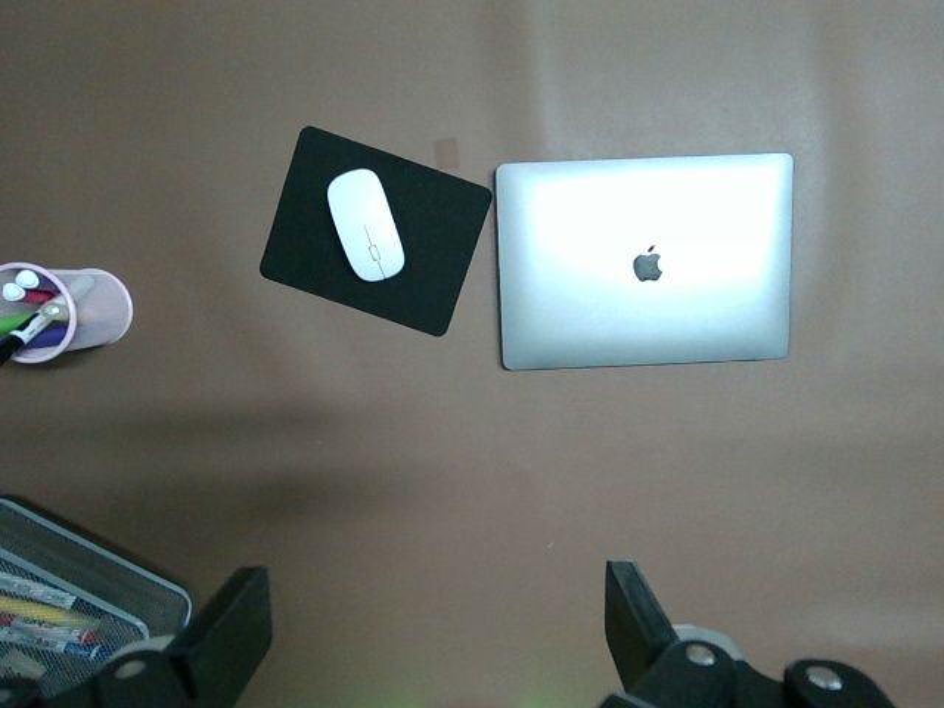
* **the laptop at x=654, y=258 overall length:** 302 millimetres
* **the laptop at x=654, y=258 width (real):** 208 millimetres
